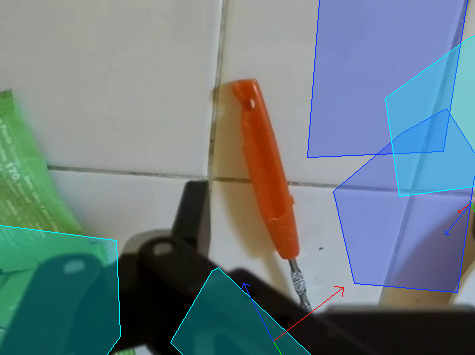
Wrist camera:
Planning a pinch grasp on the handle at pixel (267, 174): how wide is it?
1.8 cm
